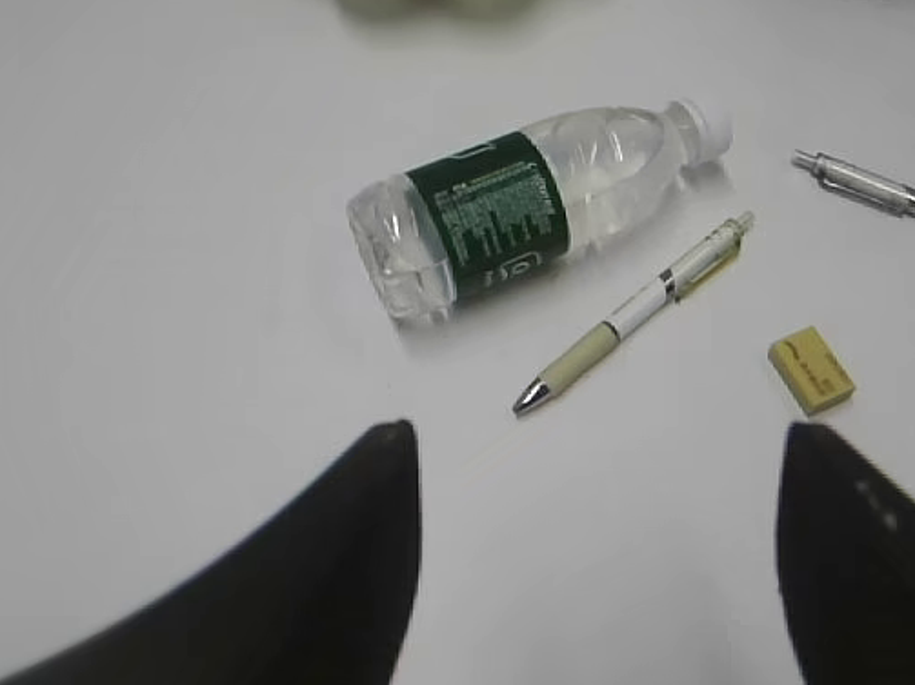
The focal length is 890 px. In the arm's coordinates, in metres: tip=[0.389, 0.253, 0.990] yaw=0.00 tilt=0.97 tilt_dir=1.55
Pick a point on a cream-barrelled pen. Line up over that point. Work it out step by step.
Cream-barrelled pen: at (635, 313)
Where the gripper would land: below the image
Gap right in the image ≈ 0.030 m
Gap up in the image ≈ 0.159 m
Image right, in the arm's axes = (cos(yaw), sin(yaw)) = (cos(0.00), sin(0.00)) = (1.000, 0.000)
Image up, in the arm's axes = (-sin(yaw), cos(yaw)) = (0.000, 1.000)
Move = gap right * image right + gap up * image up = 0.030 * (1.000, 0.000) + 0.159 * (0.000, 1.000) = (0.030, 0.159) m
Target = tip + move = (0.389, 0.253) + (0.030, 0.159) = (0.419, 0.412) m
Distance to move = sqrt(0.030^2 + 0.159^2) = 0.162 m
Lined up to begin with (within 0.02 m)? 0.162 >= 0.02, so no
